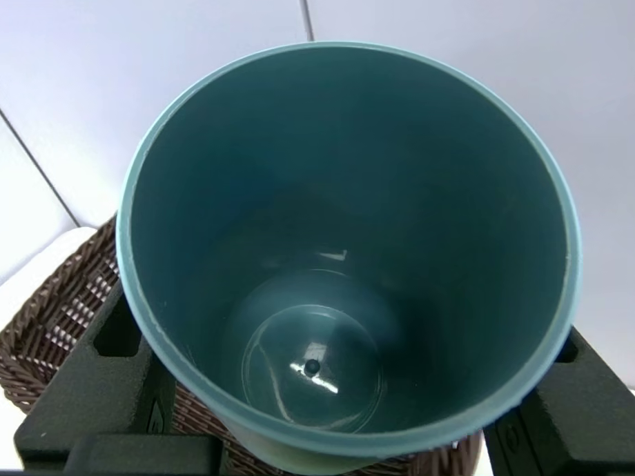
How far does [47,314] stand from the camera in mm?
307

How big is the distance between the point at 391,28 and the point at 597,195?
126mm

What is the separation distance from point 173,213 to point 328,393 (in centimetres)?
8.2

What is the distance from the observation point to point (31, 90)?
398mm

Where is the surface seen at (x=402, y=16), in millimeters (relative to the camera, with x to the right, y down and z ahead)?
(38, -101, 208)

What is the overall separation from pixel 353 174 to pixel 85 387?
81 mm

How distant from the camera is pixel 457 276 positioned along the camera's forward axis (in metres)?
0.113

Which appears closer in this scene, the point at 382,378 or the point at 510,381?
the point at 510,381

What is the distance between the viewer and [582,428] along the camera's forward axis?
7.1 centimetres

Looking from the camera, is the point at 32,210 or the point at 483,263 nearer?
the point at 483,263

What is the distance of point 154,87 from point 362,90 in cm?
26.1

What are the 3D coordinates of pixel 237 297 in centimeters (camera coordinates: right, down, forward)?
(-2.6, 1.9, 14.2)

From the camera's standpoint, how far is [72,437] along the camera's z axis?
6.4 cm

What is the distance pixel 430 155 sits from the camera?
4.22 inches

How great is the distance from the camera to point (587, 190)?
22.5 cm

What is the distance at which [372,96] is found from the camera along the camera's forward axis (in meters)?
0.104

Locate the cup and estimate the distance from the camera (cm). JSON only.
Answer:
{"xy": [343, 194], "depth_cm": 12.8}

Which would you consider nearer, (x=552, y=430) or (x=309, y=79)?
(x=552, y=430)
